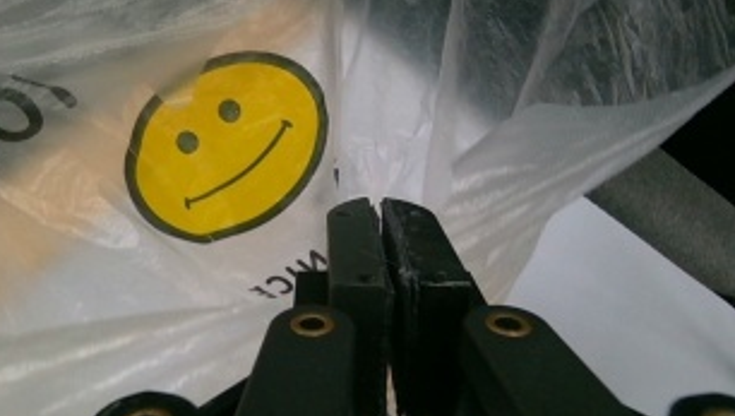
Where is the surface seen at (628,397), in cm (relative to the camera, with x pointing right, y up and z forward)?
(20.9, -15.3, 42.8)

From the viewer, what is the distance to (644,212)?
4.686 feet

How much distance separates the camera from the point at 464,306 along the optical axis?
0.081 metres

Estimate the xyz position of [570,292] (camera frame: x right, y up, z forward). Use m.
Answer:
(0.171, -0.072, 0.453)

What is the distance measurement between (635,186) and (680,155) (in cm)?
15.0

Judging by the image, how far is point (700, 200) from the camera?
4.952 feet

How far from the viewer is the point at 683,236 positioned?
1.437m

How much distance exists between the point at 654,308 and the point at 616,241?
0.218 ft

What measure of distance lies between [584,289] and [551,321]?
49 mm

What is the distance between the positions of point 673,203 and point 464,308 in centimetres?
161.2

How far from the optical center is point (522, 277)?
0.443 m

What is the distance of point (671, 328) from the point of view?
473mm

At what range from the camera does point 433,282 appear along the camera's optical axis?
80 mm

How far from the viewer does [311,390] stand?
6.1cm

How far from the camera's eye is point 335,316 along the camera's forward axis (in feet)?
0.253

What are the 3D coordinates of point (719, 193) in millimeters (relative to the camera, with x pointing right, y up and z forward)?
(961, 37, 1510)
